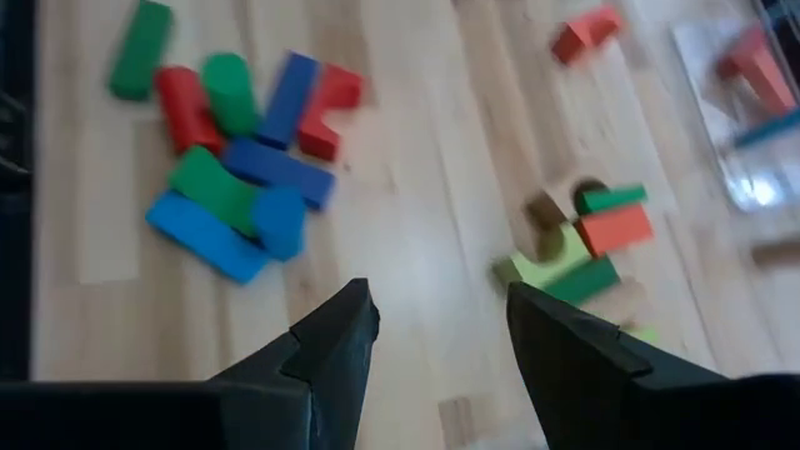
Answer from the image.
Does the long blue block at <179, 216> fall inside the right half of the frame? no
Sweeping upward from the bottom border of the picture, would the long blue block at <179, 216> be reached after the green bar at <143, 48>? no
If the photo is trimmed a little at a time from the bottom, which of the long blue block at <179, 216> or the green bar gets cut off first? the long blue block
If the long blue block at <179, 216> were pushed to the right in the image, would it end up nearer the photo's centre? yes
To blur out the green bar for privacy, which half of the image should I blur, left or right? left
